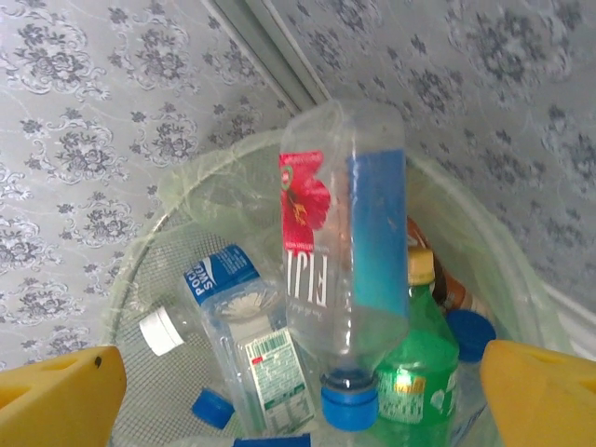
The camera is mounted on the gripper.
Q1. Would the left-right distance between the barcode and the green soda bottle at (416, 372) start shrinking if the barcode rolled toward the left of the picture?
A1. No

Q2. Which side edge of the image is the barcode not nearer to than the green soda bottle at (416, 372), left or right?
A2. Right

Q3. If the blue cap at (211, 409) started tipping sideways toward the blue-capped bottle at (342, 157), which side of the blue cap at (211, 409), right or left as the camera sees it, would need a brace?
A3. Right

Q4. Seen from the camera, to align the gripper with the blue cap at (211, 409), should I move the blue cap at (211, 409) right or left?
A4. Right

